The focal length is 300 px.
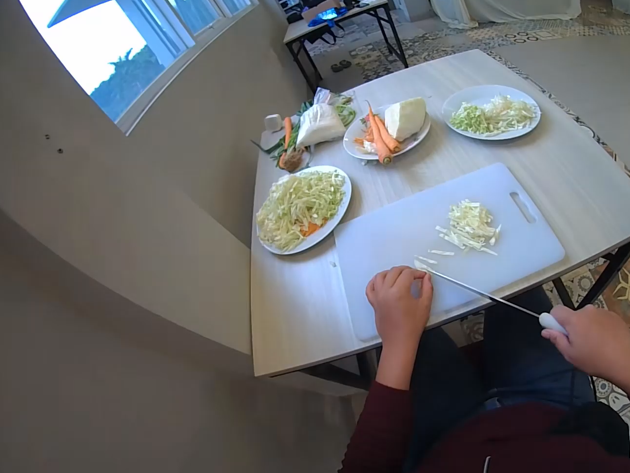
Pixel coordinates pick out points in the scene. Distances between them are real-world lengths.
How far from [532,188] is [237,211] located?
26.14 inches

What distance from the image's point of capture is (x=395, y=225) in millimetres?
514

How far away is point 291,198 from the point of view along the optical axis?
589mm

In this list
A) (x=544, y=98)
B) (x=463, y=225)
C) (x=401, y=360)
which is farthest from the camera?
(x=544, y=98)

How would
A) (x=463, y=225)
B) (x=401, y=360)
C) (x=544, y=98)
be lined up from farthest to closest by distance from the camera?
1. (x=544, y=98)
2. (x=463, y=225)
3. (x=401, y=360)

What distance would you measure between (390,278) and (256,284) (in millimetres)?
310

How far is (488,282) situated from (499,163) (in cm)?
25.2

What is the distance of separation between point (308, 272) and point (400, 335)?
0.23 metres

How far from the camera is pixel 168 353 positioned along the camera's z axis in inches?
18.80

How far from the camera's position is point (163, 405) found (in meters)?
0.43

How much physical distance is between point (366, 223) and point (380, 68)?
2.46 m

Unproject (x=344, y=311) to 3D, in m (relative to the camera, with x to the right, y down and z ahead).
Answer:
(0.046, 0.120, 0.474)

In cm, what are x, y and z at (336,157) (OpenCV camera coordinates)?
(4.7, -19.2, 71.4)

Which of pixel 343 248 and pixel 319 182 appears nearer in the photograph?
pixel 343 248

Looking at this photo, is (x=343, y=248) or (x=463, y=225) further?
(x=343, y=248)

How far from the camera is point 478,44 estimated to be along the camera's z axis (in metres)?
2.06

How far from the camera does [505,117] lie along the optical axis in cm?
49.8

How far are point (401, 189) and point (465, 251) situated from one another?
19.1 cm

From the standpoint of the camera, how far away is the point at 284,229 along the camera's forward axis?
0.59m

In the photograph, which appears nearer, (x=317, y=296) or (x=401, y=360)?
(x=401, y=360)

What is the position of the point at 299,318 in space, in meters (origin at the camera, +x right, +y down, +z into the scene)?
(-0.030, 0.142, 0.514)

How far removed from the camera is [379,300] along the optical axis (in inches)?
15.99

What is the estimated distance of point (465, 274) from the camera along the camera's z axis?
399mm
